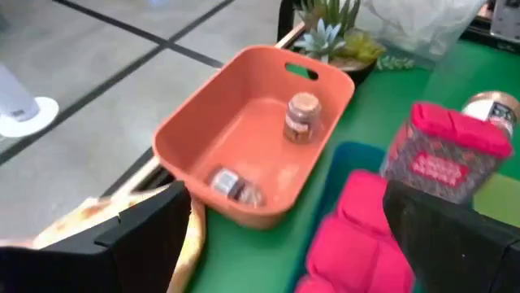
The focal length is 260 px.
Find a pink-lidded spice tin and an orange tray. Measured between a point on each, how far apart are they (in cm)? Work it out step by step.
Pink-lidded spice tin: at (450, 149), depth ≈ 19.3 cm
Orange tray: at (223, 130), depth ≈ 34.0 cm
Offset across the image ≈ 19.1 cm
Depth offset = 34.0 − 19.3 = 14.7 cm
Distance = √(offset across the image² + depth offset²) = √(19.1² + 14.7²) = 24.1 cm
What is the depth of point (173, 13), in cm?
231.5
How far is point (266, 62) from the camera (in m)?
0.339
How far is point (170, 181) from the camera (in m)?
0.289
